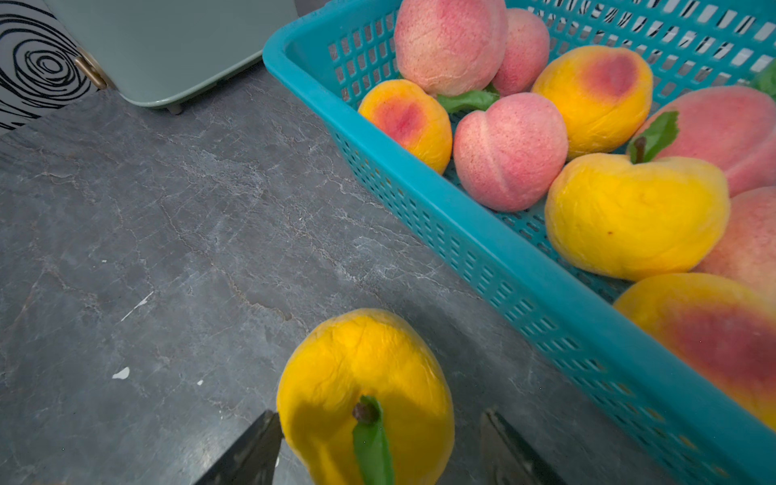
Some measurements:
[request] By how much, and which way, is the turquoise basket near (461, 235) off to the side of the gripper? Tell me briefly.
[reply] Roughly 27 millimetres right for the turquoise basket near (461, 235).
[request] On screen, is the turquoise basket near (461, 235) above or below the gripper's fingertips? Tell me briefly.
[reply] In the image, the turquoise basket near (461, 235) is above the gripper's fingertips.
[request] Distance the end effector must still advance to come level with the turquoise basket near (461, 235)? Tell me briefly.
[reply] About 21 millimetres, forward only.
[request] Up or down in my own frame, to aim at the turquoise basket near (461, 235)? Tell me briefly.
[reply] Up in the wrist-cam view.
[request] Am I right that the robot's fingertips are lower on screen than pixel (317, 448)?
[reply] No.
